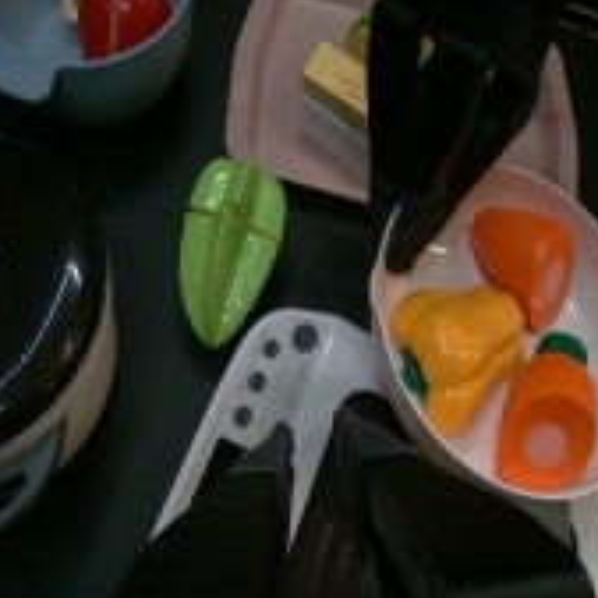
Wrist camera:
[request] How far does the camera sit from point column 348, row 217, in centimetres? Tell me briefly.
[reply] Close to 33.2cm.
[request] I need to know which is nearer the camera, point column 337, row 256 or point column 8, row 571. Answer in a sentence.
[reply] Point column 8, row 571 is nearer the lens.
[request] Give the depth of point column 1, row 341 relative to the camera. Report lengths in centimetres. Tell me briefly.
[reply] Looks like 19.8cm.
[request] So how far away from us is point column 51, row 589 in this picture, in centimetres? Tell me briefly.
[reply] Somewhere near 23.3cm.
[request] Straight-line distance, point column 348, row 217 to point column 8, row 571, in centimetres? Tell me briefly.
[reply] Just about 22.2cm.
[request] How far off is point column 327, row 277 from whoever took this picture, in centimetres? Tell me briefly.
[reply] Somewhere near 31.3cm.
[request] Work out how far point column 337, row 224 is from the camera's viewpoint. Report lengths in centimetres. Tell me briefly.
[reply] Roughly 32.9cm.
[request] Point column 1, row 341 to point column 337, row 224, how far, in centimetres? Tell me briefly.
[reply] Roughly 18.9cm.
